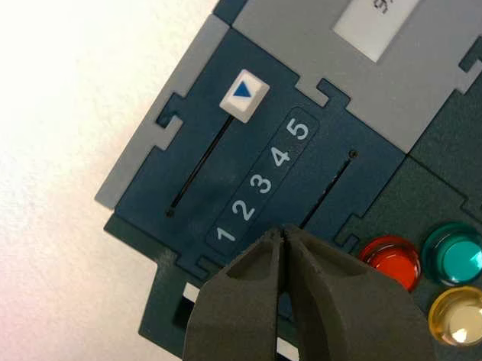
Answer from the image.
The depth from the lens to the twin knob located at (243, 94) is 0.144 m.
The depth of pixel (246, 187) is 0.150 m.
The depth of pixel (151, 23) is 0.144 m.
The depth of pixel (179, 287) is 0.158 m.
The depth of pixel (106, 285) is 0.162 m.
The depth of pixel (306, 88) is 0.144 m.
